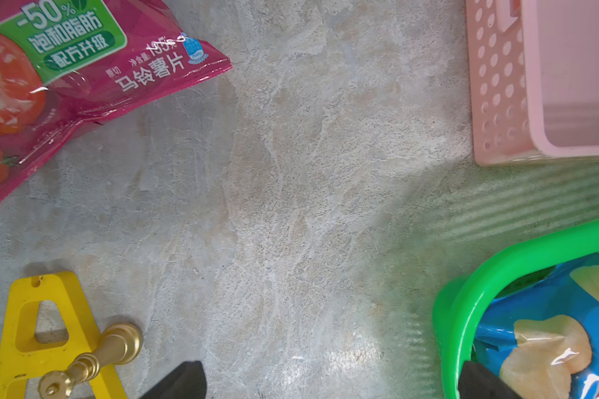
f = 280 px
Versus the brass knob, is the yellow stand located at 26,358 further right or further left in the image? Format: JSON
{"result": "left"}
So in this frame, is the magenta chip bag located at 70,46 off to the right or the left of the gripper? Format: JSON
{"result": "left"}
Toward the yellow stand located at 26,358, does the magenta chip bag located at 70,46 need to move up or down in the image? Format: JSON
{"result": "down"}
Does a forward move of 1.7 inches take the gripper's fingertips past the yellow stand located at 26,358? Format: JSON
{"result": false}
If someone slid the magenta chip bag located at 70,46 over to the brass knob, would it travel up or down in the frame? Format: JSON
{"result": "down"}
